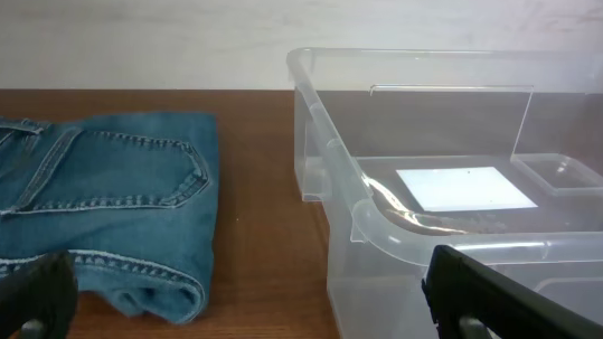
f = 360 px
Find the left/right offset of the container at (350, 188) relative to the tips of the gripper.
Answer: right by 0.049 m
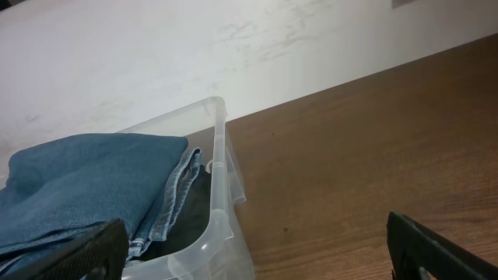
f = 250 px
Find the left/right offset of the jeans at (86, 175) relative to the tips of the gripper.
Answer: left by 0.185 m
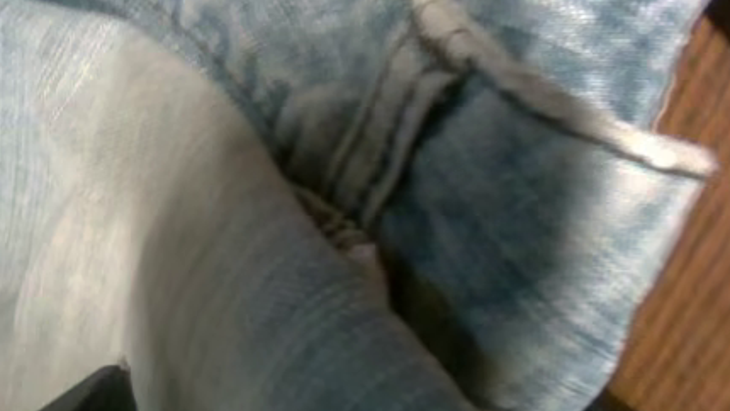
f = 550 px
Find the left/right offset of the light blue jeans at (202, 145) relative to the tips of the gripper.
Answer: left by 0.019 m
